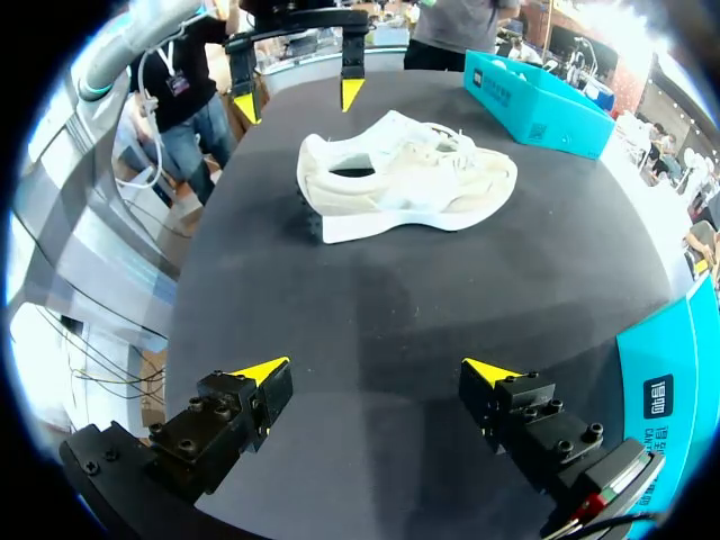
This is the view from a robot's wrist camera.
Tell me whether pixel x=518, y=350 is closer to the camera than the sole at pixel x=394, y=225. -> Yep.
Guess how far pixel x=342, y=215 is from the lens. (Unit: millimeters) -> Approximately 249 mm.
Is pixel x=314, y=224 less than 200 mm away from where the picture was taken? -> Nope.
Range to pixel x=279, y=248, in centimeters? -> Approximately 29.5 cm.
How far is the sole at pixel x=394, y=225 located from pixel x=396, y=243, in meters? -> Approximately 0.022 m.
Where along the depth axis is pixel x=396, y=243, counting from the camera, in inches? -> Approximately 11.1 in.
